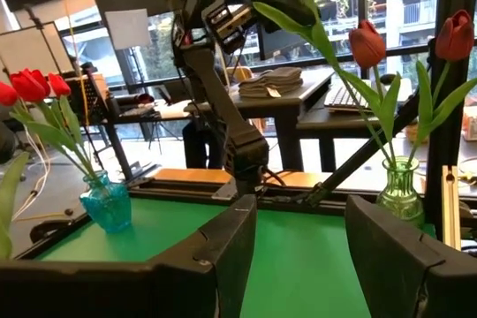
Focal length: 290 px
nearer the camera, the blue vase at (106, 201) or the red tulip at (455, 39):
the red tulip
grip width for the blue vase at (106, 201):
3.5 inches
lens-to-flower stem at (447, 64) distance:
12.7 inches
